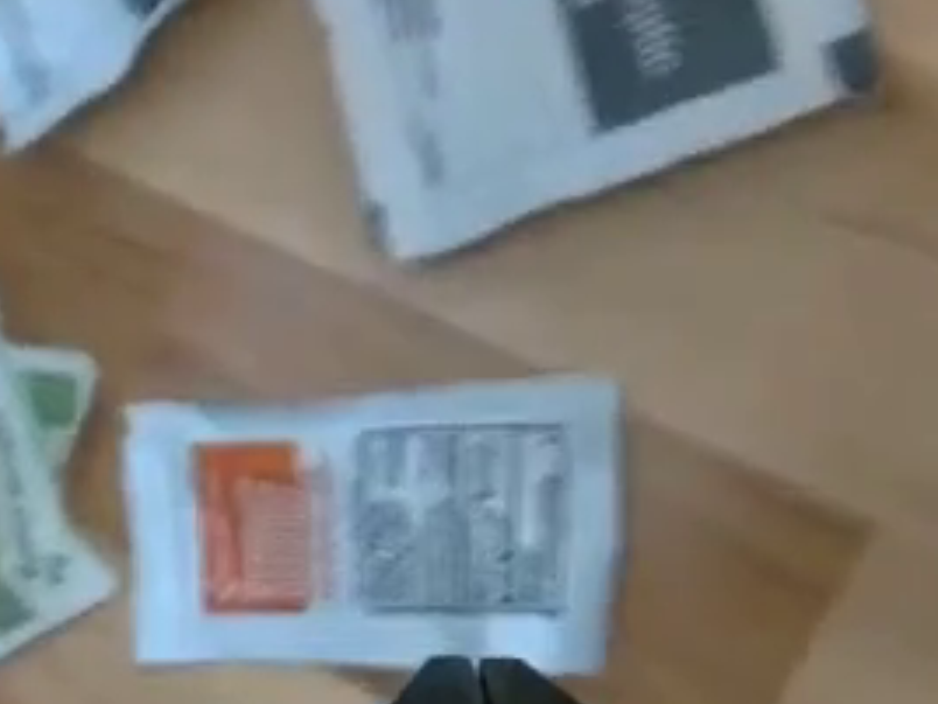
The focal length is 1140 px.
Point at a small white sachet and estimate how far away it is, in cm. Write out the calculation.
Position in the image: (379, 527)
Edge pixels: (372, 397), (372, 663)
Size in pixels = 663 - 397 = 266 px
Physical size ≈ 3.2 cm
Depth = focal length * physical size / size in pixels = 1140 * 3.2 / 266 = 13.7 cm
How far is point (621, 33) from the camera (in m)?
0.122
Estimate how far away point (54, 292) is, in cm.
15.3
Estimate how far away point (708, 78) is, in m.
0.119
